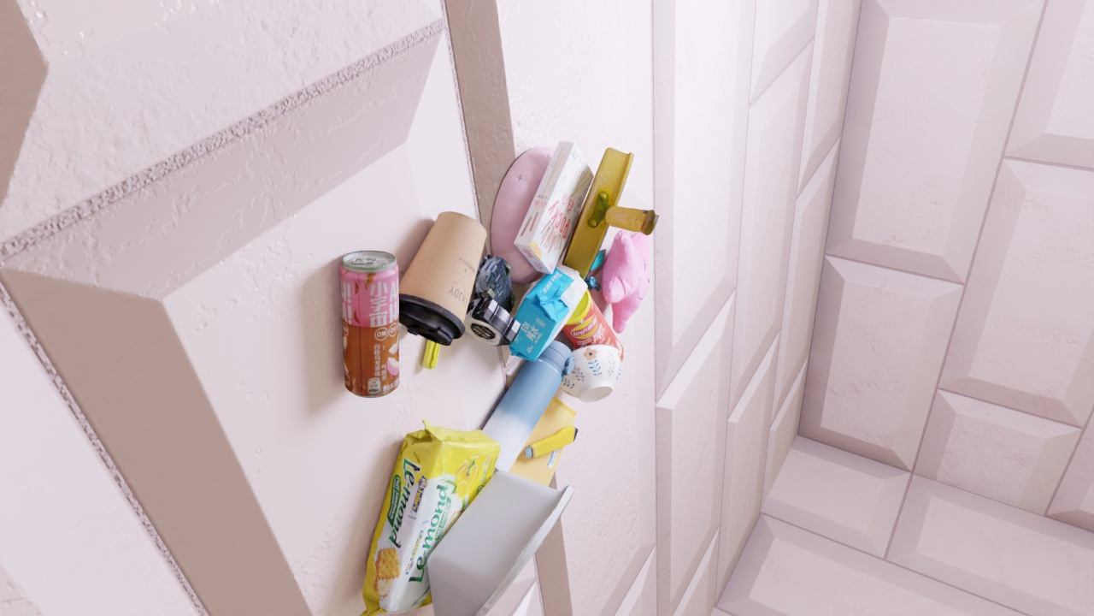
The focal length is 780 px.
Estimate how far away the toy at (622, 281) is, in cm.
132.6
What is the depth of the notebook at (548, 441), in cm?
128.0
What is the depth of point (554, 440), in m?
1.281
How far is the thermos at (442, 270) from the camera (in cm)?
87.7
